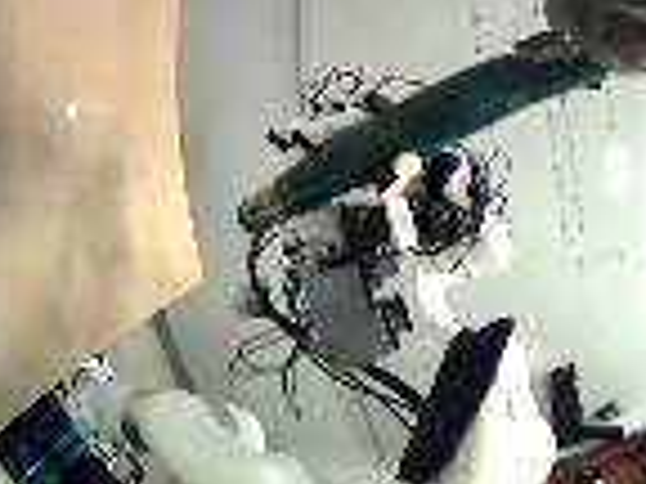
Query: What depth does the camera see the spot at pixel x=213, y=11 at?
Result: Approximately 1.164 m.
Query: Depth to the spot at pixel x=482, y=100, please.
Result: Approximately 0.157 m.
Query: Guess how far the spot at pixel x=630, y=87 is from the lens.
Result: Approximately 0.737 m.
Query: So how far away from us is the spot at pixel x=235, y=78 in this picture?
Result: Approximately 1.195 m.
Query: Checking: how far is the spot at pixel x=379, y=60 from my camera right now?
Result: Approximately 1.004 m.
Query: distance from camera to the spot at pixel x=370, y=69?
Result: Approximately 1.023 m.
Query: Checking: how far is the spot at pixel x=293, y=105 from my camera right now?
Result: Approximately 1.152 m.
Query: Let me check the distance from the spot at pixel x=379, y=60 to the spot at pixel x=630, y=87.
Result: Approximately 0.910 m.
